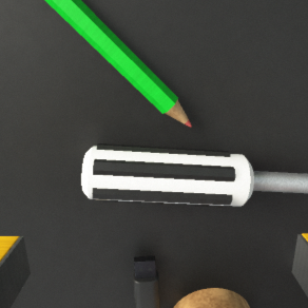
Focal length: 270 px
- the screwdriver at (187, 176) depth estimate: 12 centimetres
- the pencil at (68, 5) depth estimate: 10 centimetres
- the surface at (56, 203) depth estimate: 15 centimetres
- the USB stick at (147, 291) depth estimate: 16 centimetres
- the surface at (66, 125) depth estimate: 13 centimetres
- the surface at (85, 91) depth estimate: 13 centimetres
